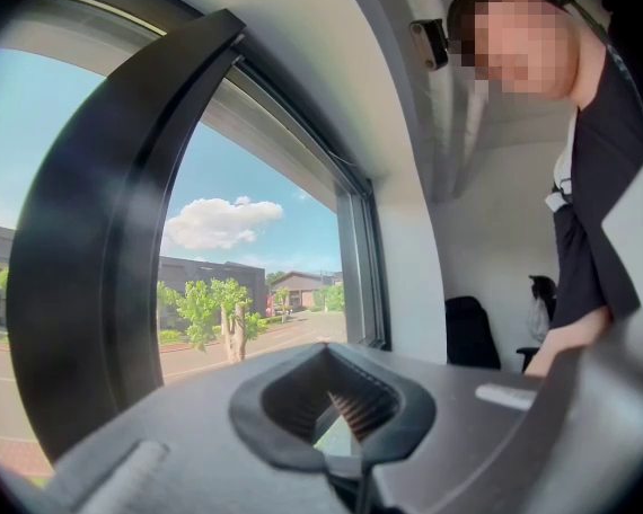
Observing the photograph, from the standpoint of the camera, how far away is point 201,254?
31.1 cm

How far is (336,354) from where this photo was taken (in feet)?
0.296

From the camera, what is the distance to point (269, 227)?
480 millimetres

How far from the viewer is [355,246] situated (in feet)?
2.606

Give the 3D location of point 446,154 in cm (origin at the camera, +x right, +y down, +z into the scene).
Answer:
(81.1, -66.5, 87.5)

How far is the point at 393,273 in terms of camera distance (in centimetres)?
74.0

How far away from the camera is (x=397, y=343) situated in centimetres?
67.3

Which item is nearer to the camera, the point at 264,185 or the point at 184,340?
the point at 184,340

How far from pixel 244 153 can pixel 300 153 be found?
22.7 cm

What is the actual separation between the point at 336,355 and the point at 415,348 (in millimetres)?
751

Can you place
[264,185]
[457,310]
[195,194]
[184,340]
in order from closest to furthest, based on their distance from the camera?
[184,340], [195,194], [264,185], [457,310]

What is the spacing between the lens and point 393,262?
748 mm

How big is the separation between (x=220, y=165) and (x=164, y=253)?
24.8 centimetres

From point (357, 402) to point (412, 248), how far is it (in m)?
0.755

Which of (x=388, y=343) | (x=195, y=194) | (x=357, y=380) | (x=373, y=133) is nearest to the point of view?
(x=357, y=380)

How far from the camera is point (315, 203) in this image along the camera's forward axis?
676mm

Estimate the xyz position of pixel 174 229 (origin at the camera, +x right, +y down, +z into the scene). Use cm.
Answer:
(-28.3, -5.5, 26.5)

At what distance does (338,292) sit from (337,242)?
0.227m

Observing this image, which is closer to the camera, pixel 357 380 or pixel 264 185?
pixel 357 380

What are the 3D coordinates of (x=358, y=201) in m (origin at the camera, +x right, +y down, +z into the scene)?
(0.183, -0.279, 0.822)

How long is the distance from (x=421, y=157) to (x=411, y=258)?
0.746 meters

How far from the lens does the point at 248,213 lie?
42.7 centimetres

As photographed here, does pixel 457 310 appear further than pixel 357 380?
Yes
